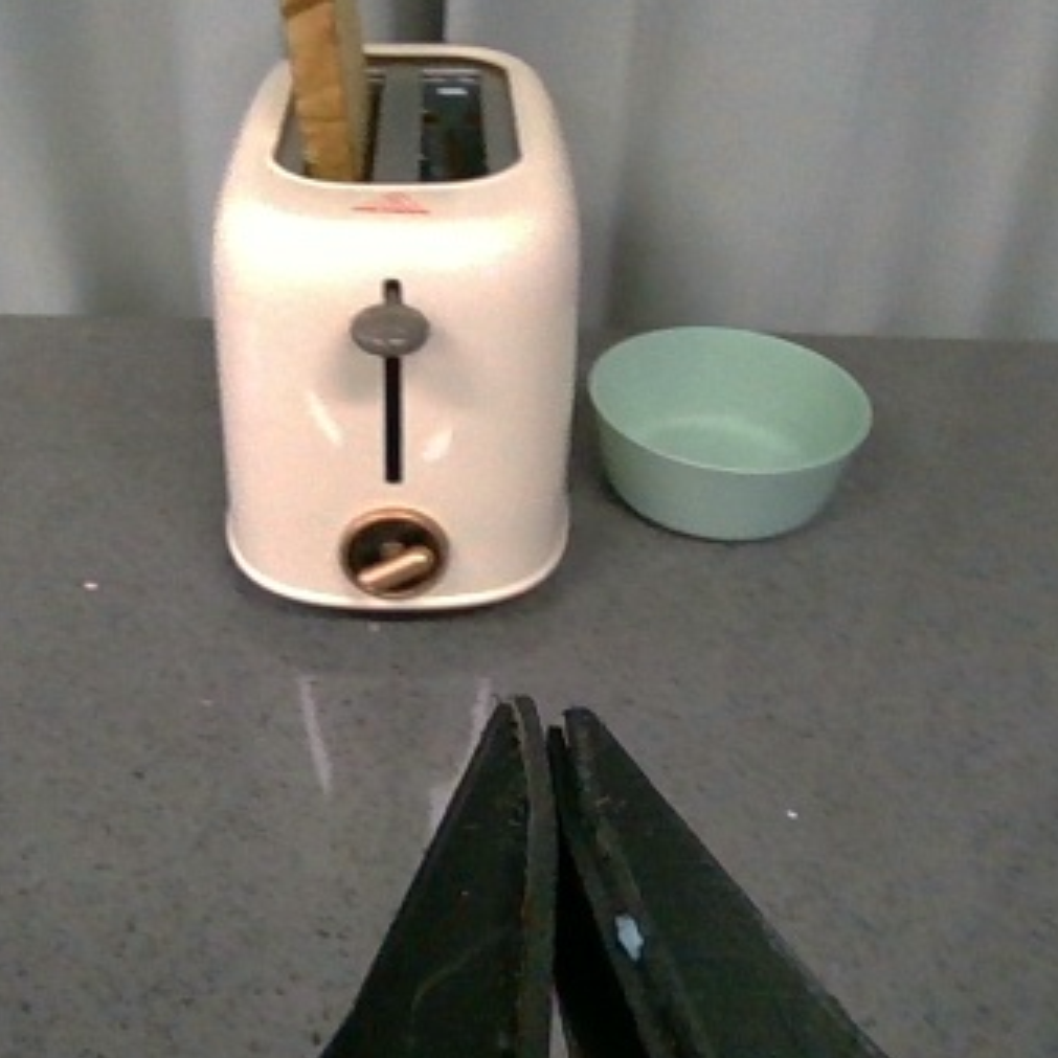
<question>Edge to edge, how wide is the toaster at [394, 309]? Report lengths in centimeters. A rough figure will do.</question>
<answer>12 cm.</answer>
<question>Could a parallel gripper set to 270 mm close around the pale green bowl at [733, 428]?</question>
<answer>Yes.</answer>
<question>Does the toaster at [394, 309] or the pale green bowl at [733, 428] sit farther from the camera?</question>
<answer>The pale green bowl.</answer>
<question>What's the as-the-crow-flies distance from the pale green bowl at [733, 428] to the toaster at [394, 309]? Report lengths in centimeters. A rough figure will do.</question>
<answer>27 cm.</answer>
